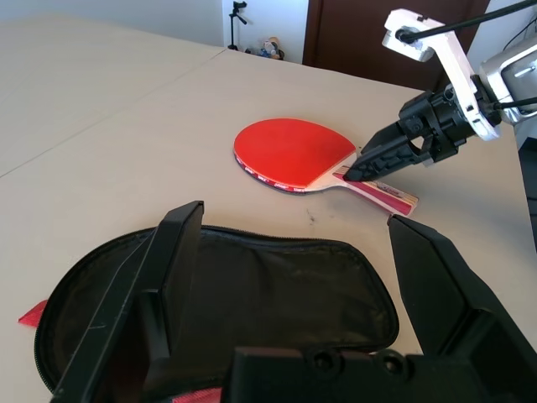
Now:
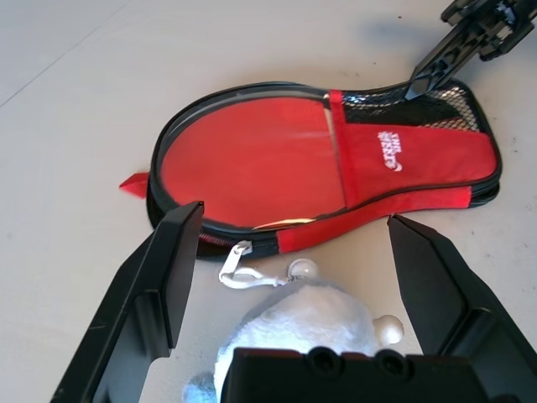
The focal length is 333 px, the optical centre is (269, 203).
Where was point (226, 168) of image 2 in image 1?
hidden
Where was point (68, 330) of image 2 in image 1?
out of view
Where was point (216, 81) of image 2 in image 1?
[143, 209]
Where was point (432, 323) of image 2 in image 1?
on the gripper
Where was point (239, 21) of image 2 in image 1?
[174, 147]
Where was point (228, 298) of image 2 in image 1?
out of view
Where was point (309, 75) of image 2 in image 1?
[240, 207]
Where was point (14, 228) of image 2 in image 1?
out of view
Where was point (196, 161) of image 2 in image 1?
hidden
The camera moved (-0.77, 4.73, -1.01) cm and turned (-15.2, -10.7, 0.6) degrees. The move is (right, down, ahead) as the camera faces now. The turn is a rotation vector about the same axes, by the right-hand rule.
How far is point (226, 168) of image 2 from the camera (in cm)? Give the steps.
Same point in image 1: hidden, so can't triangulate
Estimated depth ≈ 27.1 cm
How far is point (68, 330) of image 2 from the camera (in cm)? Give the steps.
Same point in image 1: out of view, so can't triangulate
Estimated depth ≈ 21.9 cm
